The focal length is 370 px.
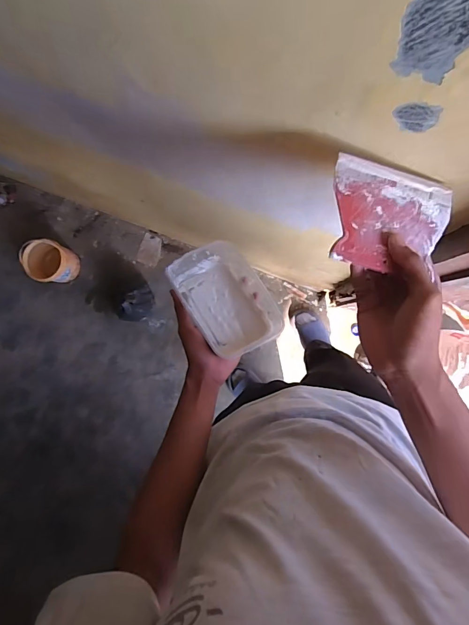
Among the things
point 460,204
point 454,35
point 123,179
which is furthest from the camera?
point 123,179

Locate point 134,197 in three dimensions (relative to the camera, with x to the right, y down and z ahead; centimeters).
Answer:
(-26.7, -31.0, 100.1)

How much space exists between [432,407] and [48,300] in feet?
4.817

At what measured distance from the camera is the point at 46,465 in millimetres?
1508

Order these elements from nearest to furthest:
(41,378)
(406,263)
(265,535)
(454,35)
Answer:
(454,35)
(265,535)
(406,263)
(41,378)

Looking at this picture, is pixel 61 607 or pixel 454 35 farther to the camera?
pixel 61 607

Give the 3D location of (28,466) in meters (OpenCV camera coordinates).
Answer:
(-0.829, 0.622, 1.504)

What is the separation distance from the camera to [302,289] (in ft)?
4.758

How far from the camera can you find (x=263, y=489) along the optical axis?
1.198 feet

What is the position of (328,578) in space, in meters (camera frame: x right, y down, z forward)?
(0.061, 0.173, 0.243)

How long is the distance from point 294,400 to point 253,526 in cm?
21.9

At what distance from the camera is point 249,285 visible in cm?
56.5

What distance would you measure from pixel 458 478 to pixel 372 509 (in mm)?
98

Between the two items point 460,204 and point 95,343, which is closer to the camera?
point 460,204

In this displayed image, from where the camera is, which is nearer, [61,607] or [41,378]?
[61,607]

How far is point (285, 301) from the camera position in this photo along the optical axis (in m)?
1.435

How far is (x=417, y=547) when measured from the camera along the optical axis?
0.263 m

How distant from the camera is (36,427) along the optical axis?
147.5cm

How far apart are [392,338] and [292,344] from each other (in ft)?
3.528

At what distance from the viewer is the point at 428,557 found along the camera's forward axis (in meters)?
0.255

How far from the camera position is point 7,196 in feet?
5.033

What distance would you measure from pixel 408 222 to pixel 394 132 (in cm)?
8.1

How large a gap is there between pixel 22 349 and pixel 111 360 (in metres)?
0.344
